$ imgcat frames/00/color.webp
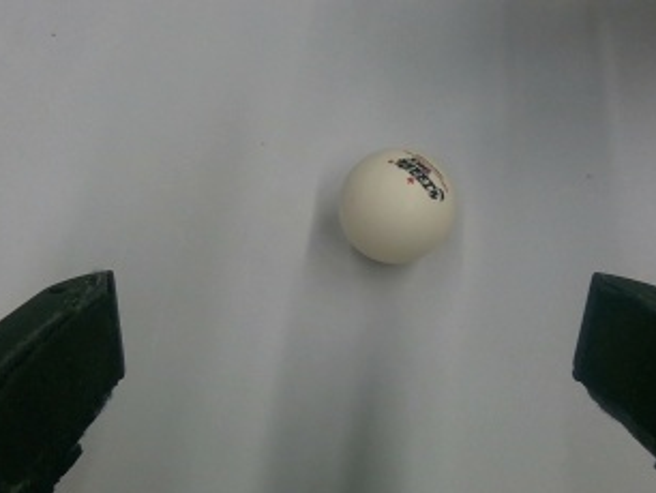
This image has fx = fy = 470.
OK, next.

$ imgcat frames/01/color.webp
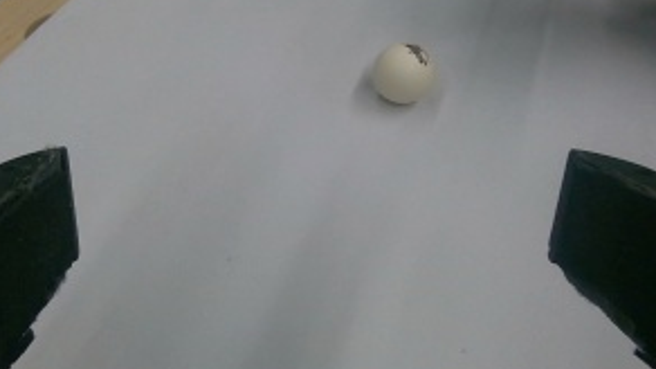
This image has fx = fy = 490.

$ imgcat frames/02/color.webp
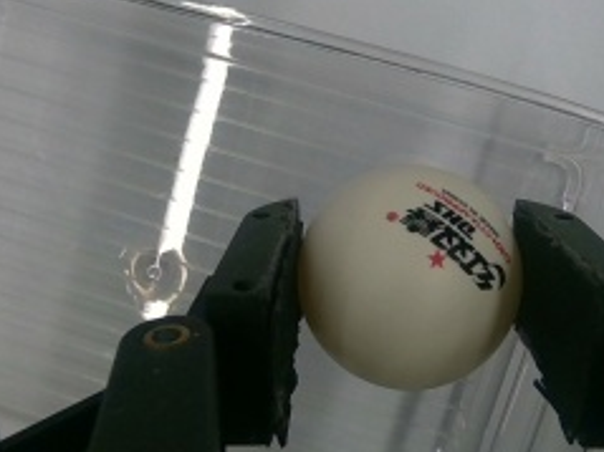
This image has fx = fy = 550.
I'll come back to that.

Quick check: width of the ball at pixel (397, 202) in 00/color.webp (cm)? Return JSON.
{"estimate_cm": 3.8}
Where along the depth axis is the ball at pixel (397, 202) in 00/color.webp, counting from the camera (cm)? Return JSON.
{"estimate_cm": 14.7}
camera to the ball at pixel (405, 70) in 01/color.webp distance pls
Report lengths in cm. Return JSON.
{"estimate_cm": 30.5}
